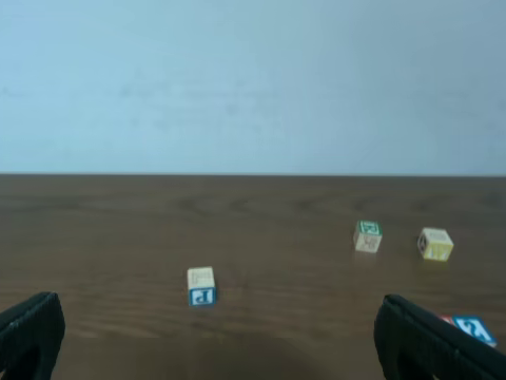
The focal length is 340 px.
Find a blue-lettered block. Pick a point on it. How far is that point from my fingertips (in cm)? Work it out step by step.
Where the fingertips would meet: at (213, 312), depth ≈ 9.5 cm
Blue-lettered block: at (200, 274), depth ≈ 39.7 cm
Forward = object depth - fingertip depth = 39.7 - 9.5 = 30.2 cm
Right of the fingertips ≈ -1.7 cm
Down from the fingertips ≈ 6.4 cm
Straight-line distance = √(forward² + right² + down²) = √(30.2² + (-1.7)² + 6.4²) = 30.9 cm
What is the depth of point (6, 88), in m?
0.60
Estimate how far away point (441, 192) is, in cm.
61.0
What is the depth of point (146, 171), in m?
0.68
